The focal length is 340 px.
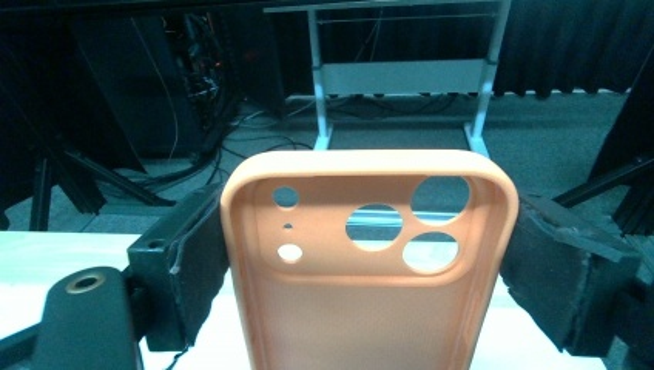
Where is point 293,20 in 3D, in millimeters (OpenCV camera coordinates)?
(-173, -867, 1771)

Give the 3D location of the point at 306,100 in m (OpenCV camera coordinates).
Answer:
(-0.127, -0.523, 2.111)

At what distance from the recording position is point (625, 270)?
0.202 feet

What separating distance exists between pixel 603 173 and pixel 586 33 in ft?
3.354

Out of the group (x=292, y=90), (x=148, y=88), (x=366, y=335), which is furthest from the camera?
(x=292, y=90)

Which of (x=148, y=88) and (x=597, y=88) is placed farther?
(x=597, y=88)

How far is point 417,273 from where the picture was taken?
0.317 ft

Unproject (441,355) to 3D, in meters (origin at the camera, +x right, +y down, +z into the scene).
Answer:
(0.039, 0.058, 0.112)

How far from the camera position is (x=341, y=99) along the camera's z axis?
209.9cm

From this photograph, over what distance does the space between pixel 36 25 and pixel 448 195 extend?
153.8cm

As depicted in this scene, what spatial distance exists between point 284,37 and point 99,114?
3.340 ft

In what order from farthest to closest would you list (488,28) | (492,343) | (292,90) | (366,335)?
(292,90), (488,28), (492,343), (366,335)

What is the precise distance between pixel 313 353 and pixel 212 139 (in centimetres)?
171.4

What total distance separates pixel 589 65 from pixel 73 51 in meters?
2.405

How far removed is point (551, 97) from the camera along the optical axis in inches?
76.01

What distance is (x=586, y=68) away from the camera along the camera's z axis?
1.834 metres

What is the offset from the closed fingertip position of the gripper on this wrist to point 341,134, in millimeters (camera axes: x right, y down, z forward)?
(72, -268, 1669)

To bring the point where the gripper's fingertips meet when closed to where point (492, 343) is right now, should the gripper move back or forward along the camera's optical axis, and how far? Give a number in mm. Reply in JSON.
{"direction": "forward", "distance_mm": 184}

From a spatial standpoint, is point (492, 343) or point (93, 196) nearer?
point (492, 343)

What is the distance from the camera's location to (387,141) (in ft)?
5.586

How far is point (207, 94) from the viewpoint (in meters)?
1.698

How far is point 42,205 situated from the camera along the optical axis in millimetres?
1238

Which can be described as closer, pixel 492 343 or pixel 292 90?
pixel 492 343

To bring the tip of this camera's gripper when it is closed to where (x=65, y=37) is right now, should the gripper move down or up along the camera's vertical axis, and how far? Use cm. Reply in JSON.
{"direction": "up", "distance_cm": 47.8}

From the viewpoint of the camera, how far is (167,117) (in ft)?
4.724

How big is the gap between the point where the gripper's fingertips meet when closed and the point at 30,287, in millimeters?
459

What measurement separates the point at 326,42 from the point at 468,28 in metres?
0.732
